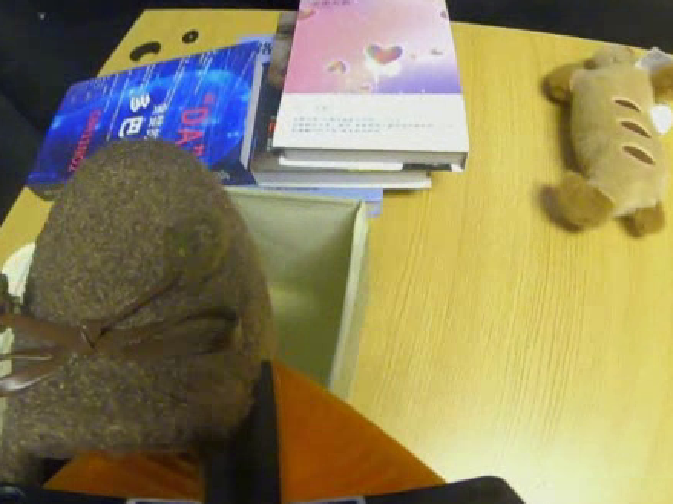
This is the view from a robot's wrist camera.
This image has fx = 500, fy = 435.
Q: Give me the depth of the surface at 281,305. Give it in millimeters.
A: 409
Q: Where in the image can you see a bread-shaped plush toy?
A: 615,135
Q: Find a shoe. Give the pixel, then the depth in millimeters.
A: No shoe in view.
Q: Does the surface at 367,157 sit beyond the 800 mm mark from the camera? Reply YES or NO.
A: NO.
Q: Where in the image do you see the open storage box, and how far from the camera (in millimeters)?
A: 351,285, 249 mm
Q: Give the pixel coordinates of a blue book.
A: 152,115
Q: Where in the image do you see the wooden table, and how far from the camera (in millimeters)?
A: 635,360, 375 mm
